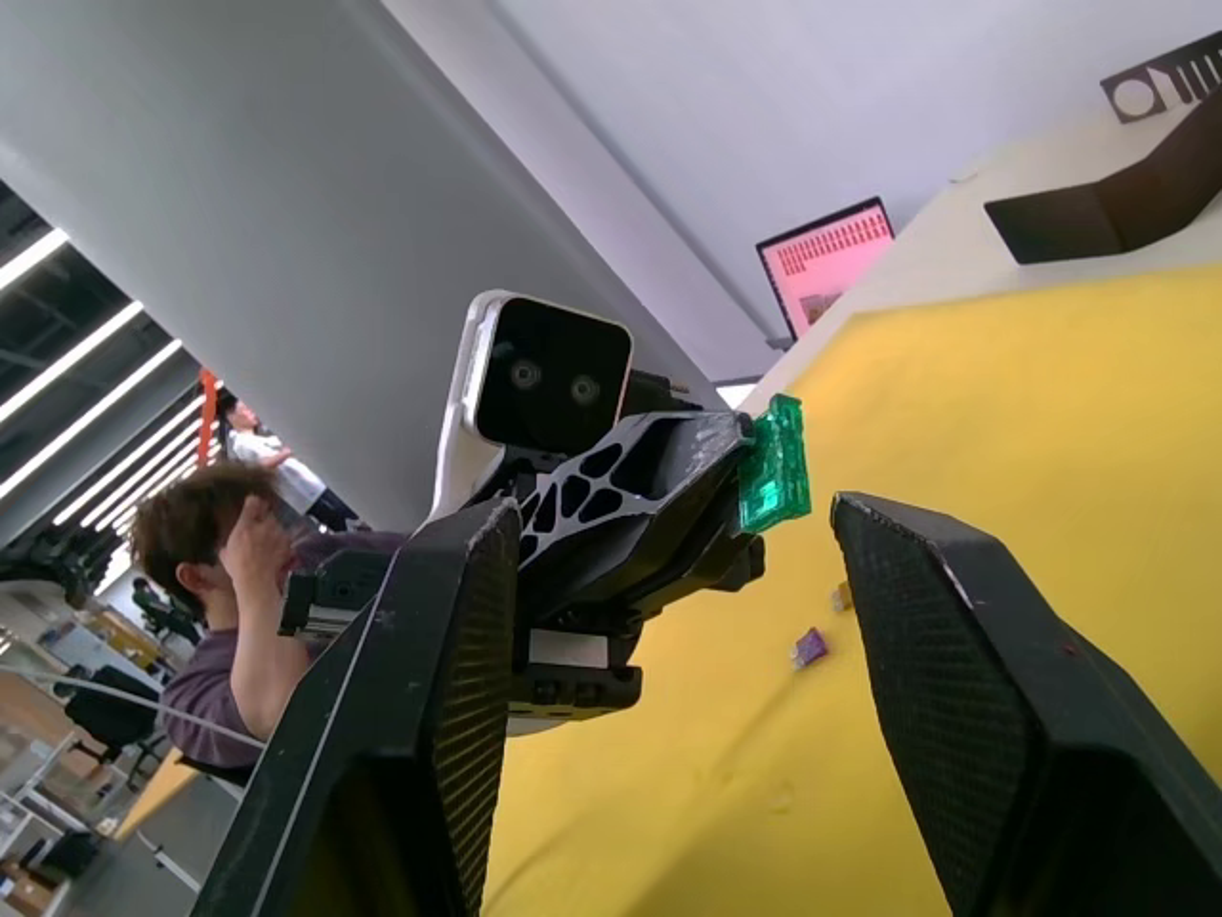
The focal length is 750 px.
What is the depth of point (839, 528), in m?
0.102
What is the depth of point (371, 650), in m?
0.065
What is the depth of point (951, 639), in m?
0.071
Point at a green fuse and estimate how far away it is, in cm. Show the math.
Location: (772, 467)
Endpoints: (774, 396), (774, 526)
Apparent size = 526 - 396 = 130 px
Physical size ~ 1.8 cm
Distance = focal length * physical size / apparent size = 750 * 1.8 / 130 = 10.4 cm
